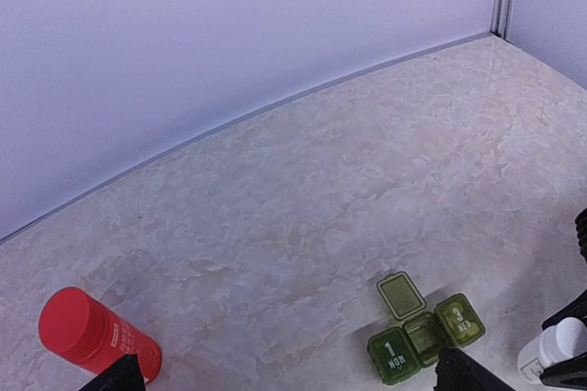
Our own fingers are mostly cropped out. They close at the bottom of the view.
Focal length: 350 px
the orange-red bottle located at (81, 330) offset from gripper (L/R):
left 5.3 inches
left or right from the jaws to the lid located at (400, 295):
right
offset from gripper axis to the small white bottle located at (564, 340):
right 6.8 inches and down 2.3 inches
the lid located at (400, 295) forward offset from the jaw tips along the tool axis:
5.5 inches
fingers to the orange-red bottle located at (81, 330) forward along the gripper's pointing direction:
2.8 inches
